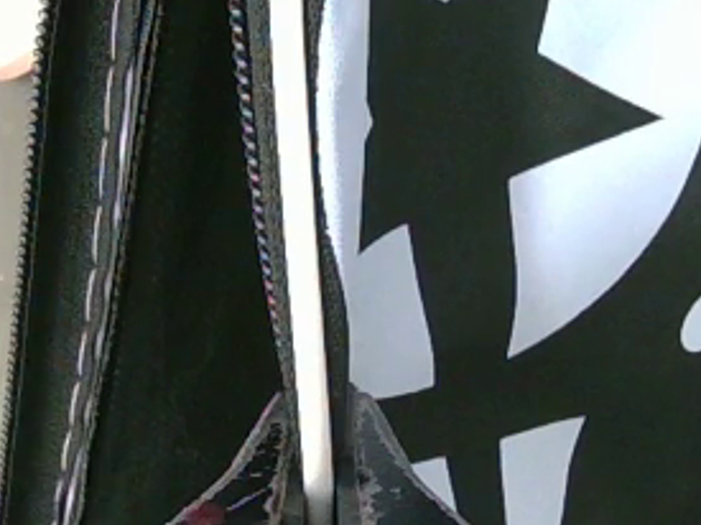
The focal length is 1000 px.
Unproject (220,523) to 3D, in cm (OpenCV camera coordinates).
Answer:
(-1.2, 2.5, 9.5)

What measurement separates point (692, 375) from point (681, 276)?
0.088ft

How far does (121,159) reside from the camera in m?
0.128

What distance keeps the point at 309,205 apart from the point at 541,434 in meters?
0.087

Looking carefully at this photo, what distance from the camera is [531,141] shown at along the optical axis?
0.511ft

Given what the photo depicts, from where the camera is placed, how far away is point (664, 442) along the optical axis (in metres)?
0.207

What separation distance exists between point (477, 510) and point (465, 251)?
0.163 ft

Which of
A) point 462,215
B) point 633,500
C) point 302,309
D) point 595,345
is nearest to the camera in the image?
point 302,309

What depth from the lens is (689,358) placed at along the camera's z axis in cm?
20.0

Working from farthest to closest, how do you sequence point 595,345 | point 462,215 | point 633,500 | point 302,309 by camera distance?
point 633,500, point 595,345, point 462,215, point 302,309

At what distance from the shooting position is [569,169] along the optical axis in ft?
0.531

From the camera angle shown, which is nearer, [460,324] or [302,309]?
[302,309]

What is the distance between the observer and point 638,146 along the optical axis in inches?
6.62

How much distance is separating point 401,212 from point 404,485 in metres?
0.050

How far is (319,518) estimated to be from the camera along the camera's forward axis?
9.8cm

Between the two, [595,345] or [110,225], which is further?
[595,345]

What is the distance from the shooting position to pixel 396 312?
0.151 m

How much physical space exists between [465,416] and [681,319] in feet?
0.178

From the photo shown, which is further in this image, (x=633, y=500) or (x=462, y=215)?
(x=633, y=500)

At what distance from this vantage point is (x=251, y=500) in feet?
0.332

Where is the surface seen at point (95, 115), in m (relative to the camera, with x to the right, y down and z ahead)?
(-0.032, -0.018, 0.125)

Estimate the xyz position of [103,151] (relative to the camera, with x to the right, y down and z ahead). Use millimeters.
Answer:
(-31, -14, 127)

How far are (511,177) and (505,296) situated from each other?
0.82 inches
